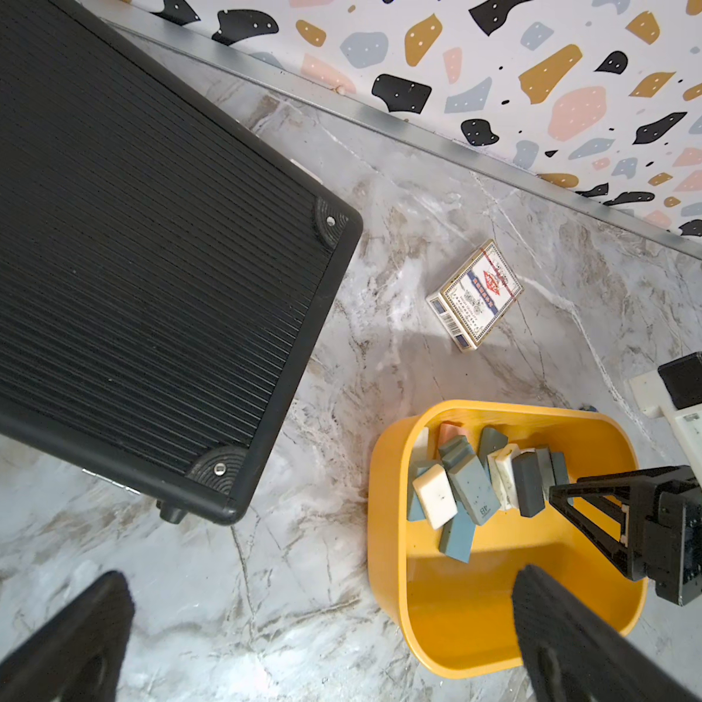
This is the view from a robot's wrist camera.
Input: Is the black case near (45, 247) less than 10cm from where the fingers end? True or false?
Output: False
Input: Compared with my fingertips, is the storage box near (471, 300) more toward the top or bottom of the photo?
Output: Top
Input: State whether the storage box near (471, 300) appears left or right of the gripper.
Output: Right
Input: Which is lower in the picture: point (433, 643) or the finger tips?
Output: Point (433, 643)
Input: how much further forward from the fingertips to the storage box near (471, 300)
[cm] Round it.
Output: ~27cm
